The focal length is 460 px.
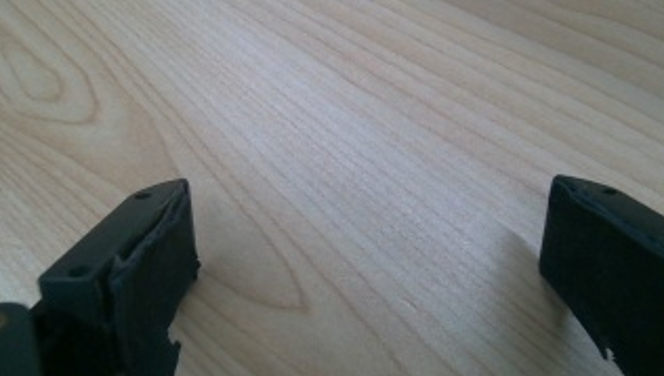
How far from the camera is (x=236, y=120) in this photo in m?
0.123

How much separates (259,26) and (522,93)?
79 mm

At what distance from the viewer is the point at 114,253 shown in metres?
0.063

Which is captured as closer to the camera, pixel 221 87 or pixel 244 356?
pixel 244 356

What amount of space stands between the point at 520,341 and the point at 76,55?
0.140 metres

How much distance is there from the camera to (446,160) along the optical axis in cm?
11.7

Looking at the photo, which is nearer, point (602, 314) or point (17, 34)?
point (602, 314)

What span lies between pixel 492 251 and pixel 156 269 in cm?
7.3

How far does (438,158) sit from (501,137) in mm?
18

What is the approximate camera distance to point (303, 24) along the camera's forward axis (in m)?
0.138

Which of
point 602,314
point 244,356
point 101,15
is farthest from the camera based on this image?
point 101,15

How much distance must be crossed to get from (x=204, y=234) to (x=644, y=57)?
0.435ft

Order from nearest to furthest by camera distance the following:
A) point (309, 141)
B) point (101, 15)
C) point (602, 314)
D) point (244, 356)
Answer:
point (602, 314), point (244, 356), point (309, 141), point (101, 15)

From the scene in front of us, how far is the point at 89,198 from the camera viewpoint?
11.3cm

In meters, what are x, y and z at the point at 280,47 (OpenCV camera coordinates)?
(-0.015, -0.042, 0.134)

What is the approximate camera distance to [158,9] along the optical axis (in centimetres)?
14.1

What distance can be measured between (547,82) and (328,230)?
7.5cm

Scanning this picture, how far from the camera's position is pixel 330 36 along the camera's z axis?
136mm

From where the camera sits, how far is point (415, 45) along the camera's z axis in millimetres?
134

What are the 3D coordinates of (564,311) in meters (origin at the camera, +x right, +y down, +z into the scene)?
(0.051, 0.027, 0.101)

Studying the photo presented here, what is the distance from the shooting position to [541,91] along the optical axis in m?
0.126

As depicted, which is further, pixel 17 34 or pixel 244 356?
pixel 17 34

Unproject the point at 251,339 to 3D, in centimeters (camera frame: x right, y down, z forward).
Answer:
(-1.7, 3.2, 9.9)
